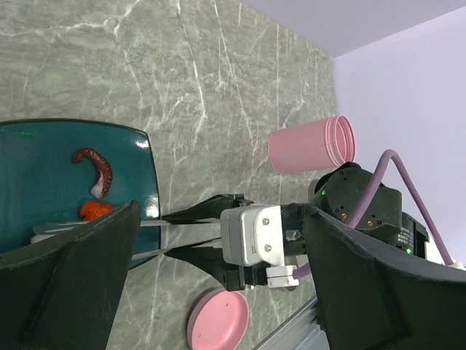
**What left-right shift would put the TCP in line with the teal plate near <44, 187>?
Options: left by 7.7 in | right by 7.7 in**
left by 7.7 in

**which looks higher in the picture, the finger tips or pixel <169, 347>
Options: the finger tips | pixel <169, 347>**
the finger tips

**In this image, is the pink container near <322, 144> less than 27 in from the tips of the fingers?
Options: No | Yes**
Yes

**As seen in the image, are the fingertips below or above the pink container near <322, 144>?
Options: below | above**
below

